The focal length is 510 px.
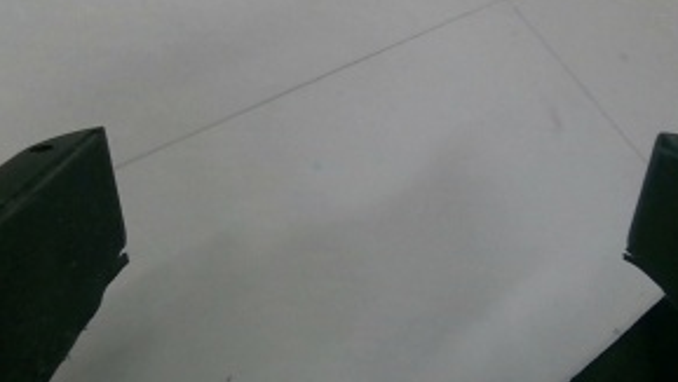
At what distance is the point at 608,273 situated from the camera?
0.486ft

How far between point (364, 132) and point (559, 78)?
0.075m

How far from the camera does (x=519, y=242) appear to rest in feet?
0.480

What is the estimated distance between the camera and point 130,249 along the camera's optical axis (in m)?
0.126

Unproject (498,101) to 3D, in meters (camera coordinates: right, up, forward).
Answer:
(0.052, 0.029, 0.165)

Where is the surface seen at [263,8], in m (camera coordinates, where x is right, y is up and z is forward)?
(-0.024, 0.058, 0.162)

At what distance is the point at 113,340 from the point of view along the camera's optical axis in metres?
0.117

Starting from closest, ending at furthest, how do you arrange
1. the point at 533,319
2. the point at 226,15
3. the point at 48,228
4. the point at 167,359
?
the point at 48,228 → the point at 167,359 → the point at 533,319 → the point at 226,15

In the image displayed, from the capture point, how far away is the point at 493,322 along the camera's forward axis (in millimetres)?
135

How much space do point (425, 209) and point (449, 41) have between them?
0.206 ft

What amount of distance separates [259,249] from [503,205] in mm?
72

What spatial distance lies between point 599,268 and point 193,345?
0.377ft

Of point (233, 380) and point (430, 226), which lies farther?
point (430, 226)

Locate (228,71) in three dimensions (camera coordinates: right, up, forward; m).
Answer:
(-0.032, 0.035, 0.151)

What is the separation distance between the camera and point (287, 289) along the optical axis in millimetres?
129

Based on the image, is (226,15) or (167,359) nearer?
(167,359)

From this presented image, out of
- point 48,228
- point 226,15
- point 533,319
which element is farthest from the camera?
point 226,15

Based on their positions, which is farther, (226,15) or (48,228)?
(226,15)

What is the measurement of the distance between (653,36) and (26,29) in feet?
0.700

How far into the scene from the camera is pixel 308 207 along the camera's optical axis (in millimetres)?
139

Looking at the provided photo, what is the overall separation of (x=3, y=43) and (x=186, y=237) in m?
0.076

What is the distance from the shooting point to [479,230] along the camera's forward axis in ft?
0.477

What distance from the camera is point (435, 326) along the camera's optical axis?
132 mm
